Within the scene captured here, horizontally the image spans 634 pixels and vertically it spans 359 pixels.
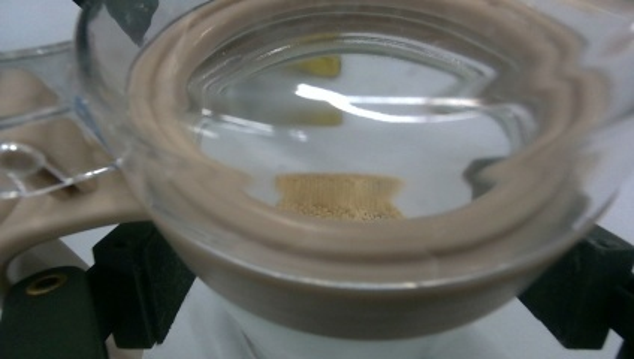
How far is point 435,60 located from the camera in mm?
221

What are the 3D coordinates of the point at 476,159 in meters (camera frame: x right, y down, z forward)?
(0.085, -0.011, 0.171)

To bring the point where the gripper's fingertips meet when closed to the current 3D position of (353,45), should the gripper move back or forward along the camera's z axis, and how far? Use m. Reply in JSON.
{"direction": "forward", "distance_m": 0.110}

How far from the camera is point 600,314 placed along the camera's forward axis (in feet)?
0.21

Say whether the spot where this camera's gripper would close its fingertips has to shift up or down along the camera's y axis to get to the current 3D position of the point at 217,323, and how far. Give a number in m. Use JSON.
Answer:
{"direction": "down", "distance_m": 0.046}

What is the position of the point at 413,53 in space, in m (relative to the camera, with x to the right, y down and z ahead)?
(0.067, -0.087, 0.222)

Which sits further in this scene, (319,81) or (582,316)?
(319,81)

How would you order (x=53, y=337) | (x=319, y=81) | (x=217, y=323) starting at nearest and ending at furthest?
(x=53, y=337) → (x=217, y=323) → (x=319, y=81)

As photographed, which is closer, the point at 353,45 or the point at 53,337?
the point at 53,337

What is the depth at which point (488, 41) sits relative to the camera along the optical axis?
221 mm

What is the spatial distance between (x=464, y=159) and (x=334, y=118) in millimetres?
76

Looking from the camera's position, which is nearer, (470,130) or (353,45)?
(470,130)

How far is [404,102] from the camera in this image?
0.658 ft

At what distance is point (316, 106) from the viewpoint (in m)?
0.20

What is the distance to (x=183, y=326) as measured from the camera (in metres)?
0.12

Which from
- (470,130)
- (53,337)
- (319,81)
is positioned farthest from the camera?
(319,81)

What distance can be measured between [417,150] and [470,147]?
29 mm

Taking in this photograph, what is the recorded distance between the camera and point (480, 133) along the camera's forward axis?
182 millimetres

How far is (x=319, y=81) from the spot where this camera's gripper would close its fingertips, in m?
0.12

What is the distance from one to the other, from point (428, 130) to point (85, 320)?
175 mm

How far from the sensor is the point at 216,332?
0.397 ft

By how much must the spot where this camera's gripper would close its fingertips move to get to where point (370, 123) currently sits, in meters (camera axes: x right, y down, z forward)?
(0.023, -0.042, 0.078)

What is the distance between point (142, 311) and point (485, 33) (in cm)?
25.2

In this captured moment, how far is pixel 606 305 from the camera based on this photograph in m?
0.06

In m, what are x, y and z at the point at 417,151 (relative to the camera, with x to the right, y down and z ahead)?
(0.055, -0.015, 0.176)

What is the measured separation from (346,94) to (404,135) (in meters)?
0.05

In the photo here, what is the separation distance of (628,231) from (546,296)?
0.11 metres
